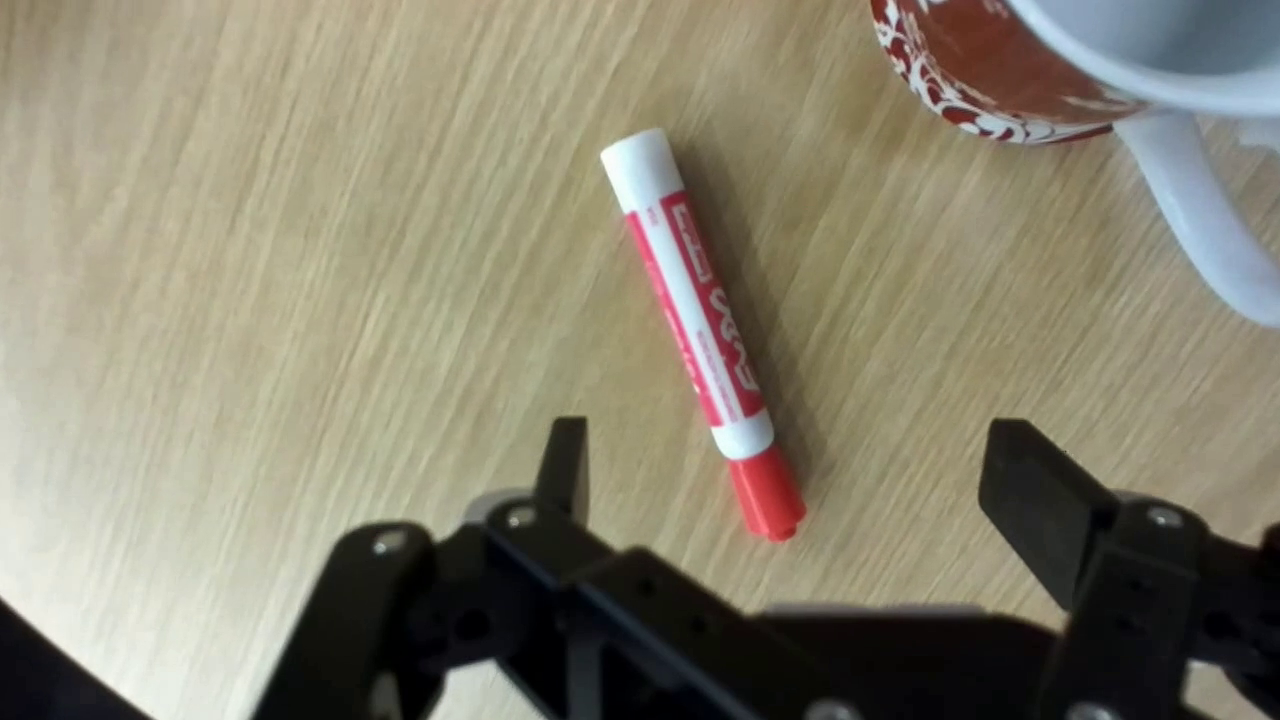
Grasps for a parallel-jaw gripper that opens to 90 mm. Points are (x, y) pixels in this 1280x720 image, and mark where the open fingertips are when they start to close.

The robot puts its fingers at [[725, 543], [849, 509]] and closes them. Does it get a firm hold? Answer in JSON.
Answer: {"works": false, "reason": "off_balance"}

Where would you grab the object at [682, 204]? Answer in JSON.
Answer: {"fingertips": [[652, 362], [778, 317]]}

